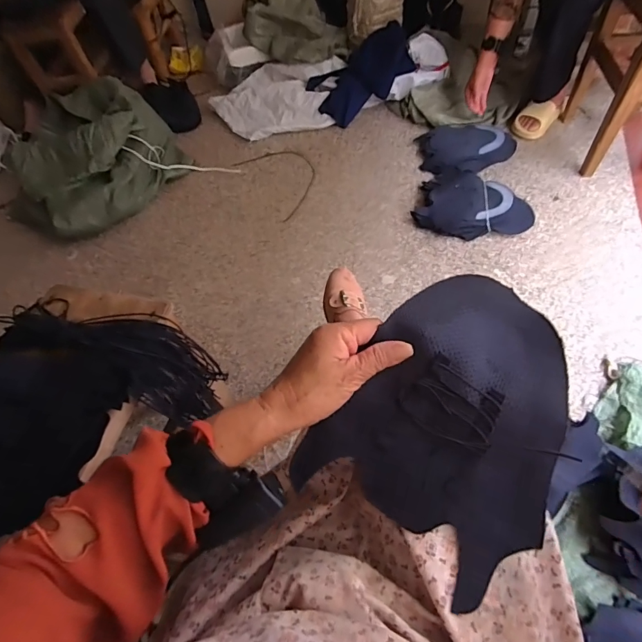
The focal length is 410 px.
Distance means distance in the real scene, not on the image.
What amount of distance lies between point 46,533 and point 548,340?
40.3cm

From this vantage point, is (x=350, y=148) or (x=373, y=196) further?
(x=350, y=148)

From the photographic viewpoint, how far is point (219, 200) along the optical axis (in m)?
1.314

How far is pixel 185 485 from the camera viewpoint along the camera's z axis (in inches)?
11.61

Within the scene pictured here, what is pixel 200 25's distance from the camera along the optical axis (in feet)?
6.269

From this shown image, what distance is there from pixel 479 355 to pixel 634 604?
2.163ft

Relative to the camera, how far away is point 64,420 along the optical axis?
49.0 cm

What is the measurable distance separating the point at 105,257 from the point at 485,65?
1.282 meters

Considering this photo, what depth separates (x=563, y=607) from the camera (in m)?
0.314

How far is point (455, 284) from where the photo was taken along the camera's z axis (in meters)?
0.358

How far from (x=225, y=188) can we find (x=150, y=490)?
120.4cm

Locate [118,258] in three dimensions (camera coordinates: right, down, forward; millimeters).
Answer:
(-605, -187, 1212)

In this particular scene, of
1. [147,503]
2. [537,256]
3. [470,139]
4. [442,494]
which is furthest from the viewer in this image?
[470,139]

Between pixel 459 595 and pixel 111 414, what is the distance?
0.421 meters

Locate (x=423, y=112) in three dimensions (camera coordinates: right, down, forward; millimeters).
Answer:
(343, -701, 1362)

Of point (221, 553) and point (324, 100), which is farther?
point (324, 100)

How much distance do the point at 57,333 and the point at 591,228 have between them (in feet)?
4.073

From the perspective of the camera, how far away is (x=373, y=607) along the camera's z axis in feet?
0.942

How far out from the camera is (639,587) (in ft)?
2.115

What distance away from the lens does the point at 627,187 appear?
116.1 centimetres

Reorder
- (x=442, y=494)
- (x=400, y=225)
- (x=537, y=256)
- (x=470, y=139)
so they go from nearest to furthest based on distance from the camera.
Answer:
1. (x=442, y=494)
2. (x=537, y=256)
3. (x=400, y=225)
4. (x=470, y=139)

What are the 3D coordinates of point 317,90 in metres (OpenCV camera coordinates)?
(-0.011, -0.828, 1.454)

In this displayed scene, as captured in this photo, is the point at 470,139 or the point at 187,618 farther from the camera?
the point at 470,139
